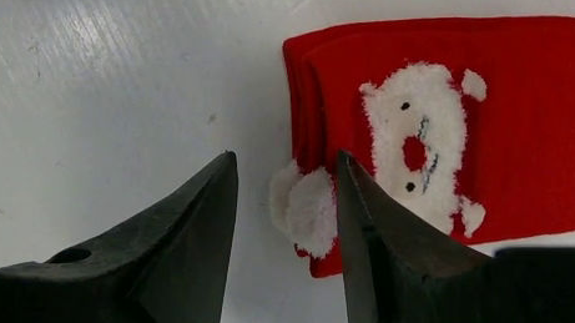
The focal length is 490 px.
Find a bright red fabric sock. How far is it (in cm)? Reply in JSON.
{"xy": [573, 137], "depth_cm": 17.7}
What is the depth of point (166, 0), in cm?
15.7
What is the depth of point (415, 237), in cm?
8.5
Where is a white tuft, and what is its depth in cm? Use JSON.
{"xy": [312, 206], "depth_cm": 15.9}
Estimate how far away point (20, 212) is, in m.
0.163
